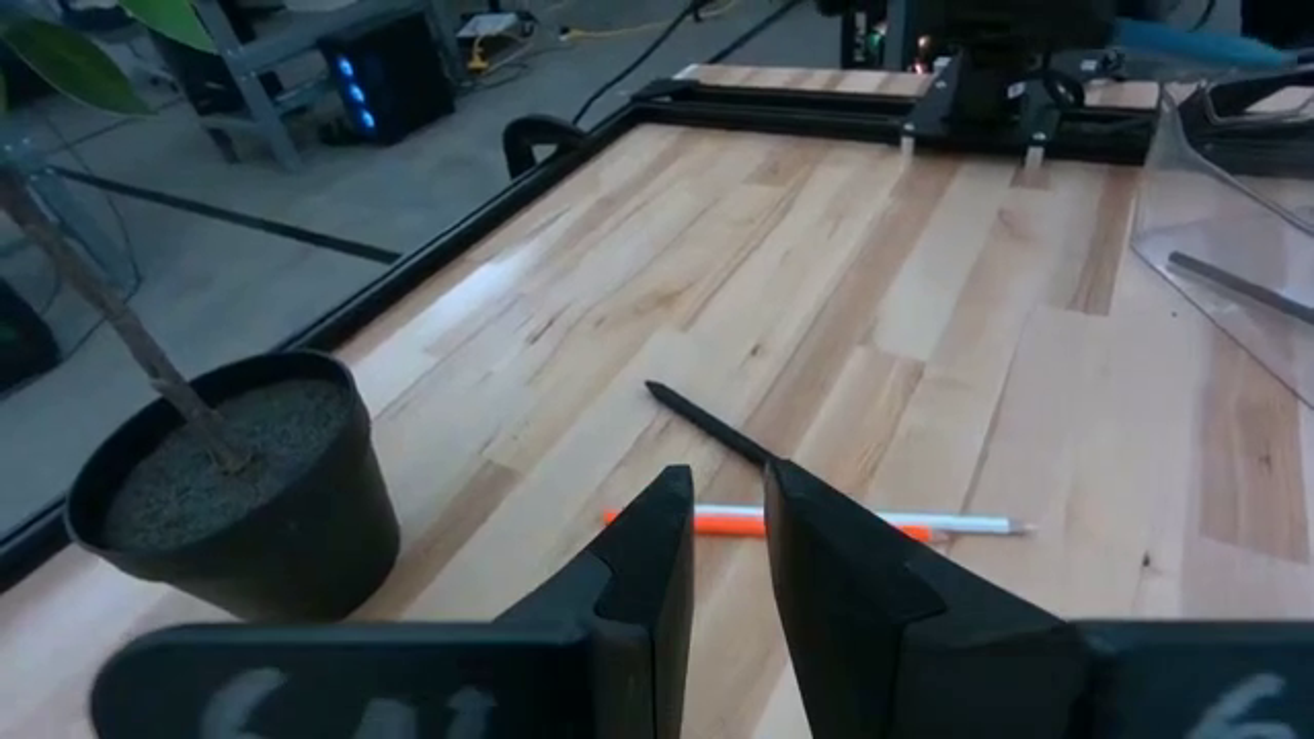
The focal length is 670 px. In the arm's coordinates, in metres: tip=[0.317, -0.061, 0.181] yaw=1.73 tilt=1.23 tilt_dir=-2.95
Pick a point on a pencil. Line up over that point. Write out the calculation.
Pencil: pixel (731, 524)
Where the gripper would land: below the picture
Gap right in the picture ~ 0.005 m
Gap up in the picture ~ 0.138 m
Picture right, in the arm's axes = (cos(yaw), sin(yaw)) = (cos(1.73), sin(1.73)) = (-0.159, 0.987)
Picture up, in the arm's axes = (-sin(yaw), cos(yaw)) = (-0.987, -0.159)
Move = gap right * picture right + gap up * picture up = 0.005 * (-0.159, 0.987) + 0.138 * (-0.987, -0.159) = (-0.137, -0.017) m
Goal = tip + move = (0.317, -0.061) + (-0.137, -0.017) = (0.180, -0.078) m
Length of the move = sqrt((-0.137)**2 + (-0.017)**2) = 0.138 m
Lined up before moving (within 0.02 m)? 0.138 >= 0.02, so no
